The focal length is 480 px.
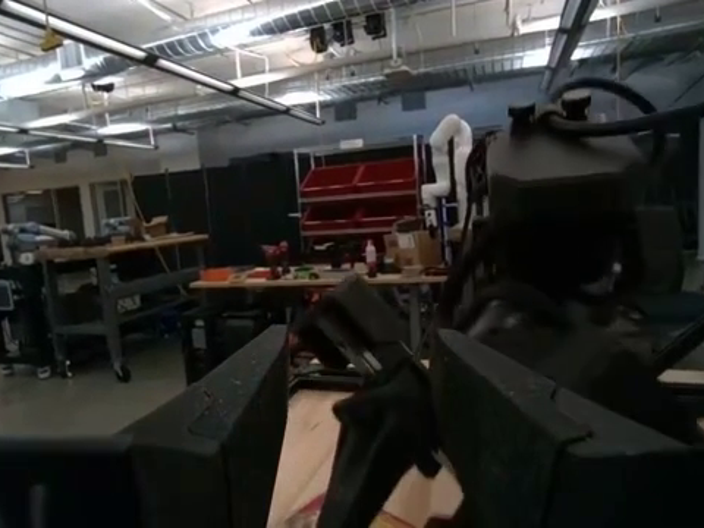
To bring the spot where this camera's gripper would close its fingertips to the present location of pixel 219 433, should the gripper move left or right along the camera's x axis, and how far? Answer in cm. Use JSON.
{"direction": "left", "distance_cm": 2.0}

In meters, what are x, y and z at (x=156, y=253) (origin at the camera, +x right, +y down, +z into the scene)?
(-1.739, -0.097, 4.105)

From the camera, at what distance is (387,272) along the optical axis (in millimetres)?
3257

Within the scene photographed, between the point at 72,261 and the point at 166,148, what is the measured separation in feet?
7.58

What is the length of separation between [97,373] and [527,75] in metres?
5.26

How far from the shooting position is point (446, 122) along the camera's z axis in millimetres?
2714

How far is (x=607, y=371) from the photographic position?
16.8 centimetres

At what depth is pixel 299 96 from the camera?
5.41m

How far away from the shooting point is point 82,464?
0.109 feet

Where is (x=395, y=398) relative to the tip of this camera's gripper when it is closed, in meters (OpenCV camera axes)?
(0.013, 0.031, 0.073)

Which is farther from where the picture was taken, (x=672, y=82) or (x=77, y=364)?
(x=672, y=82)

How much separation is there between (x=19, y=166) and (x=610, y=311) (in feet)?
21.25

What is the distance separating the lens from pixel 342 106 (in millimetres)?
5555

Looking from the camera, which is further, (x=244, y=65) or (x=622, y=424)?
(x=244, y=65)

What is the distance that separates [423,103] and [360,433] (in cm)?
564.8

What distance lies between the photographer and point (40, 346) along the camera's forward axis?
369.7 cm

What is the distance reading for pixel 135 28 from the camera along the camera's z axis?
13.159 ft

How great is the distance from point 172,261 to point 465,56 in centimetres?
355.1

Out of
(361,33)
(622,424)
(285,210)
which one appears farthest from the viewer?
(361,33)

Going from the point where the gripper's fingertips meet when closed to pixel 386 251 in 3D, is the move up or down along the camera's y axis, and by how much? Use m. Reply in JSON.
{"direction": "up", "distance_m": 0.108}

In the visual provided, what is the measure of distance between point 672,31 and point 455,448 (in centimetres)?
549.5

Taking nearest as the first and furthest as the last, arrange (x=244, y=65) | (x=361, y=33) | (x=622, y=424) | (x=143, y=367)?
(x=622, y=424)
(x=143, y=367)
(x=361, y=33)
(x=244, y=65)

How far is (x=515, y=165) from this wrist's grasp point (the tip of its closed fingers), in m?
0.14

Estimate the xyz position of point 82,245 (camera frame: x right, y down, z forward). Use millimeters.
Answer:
(-2157, -147, 3661)

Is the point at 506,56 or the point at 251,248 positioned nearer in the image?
the point at 251,248

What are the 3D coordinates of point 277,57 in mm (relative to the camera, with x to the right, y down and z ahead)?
(-821, -2262, 5176)

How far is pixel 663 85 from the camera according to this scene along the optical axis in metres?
4.95
